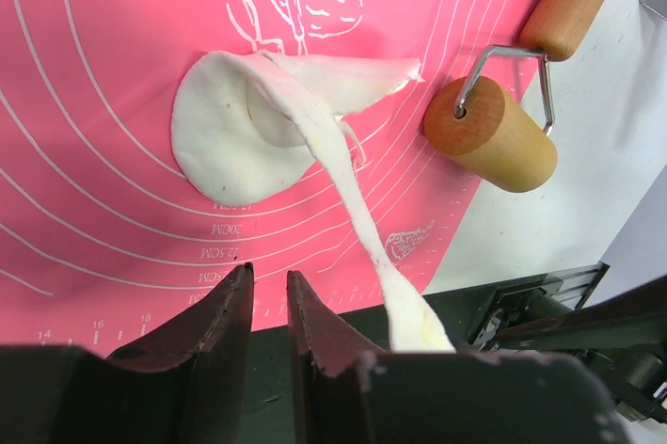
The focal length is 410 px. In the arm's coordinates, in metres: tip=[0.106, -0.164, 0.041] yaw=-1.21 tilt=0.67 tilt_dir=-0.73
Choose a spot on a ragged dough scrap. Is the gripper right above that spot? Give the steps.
Ragged dough scrap: at (236, 131)
Where the gripper would land: (222, 230)
Offset right in the picture ~ 0.007 m
Offset up in the picture ~ 0.044 m
Picture right, in the arm's axes = (cos(yaw), sin(yaw)) = (cos(-1.21), sin(-1.21)) = (0.353, -0.936)
Picture up, in the arm's axes = (-sin(yaw), cos(yaw)) = (0.936, 0.353)
Move = offset right * picture right + offset up * picture up = 0.007 * (0.353, -0.936) + 0.044 * (0.936, 0.353) = (0.044, 0.009) m
Target = tip + move = (0.106, -0.164) + (0.044, 0.009) = (0.150, -0.155) m
Distance to move = sqrt(0.044**2 + 0.009**2) = 0.045 m
Lined up (within 0.02 m)? 0.045 >= 0.02, so no
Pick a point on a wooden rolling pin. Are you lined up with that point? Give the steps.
Wooden rolling pin: at (491, 140)
Where the gripper would land: (222, 230)
Offset right in the picture ~ 0.122 m
Offset up in the picture ~ 0.027 m
Picture right, in the arm's axes = (cos(yaw), sin(yaw)) = (cos(-1.21), sin(-1.21)) = (0.353, -0.936)
Picture up, in the arm's axes = (-sin(yaw), cos(yaw)) = (0.936, 0.353)
Move = offset right * picture right + offset up * picture up = 0.122 * (0.353, -0.936) + 0.027 * (0.936, 0.353) = (0.068, -0.105) m
Target = tip + move = (0.106, -0.164) + (0.068, -0.105) = (0.174, -0.269) m
Distance to move = sqrt(0.068**2 + (-0.105)**2) = 0.125 m
Lined up (within 0.02 m)? 0.125 >= 0.02, so no
